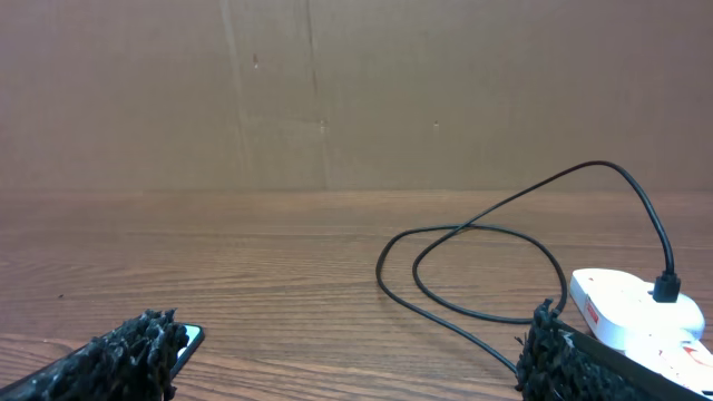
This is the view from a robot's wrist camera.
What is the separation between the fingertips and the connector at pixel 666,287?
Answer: Something like 288 mm.
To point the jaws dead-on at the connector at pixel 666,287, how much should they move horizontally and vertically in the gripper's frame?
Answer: Move the gripper 230 mm to the right and 98 mm down.
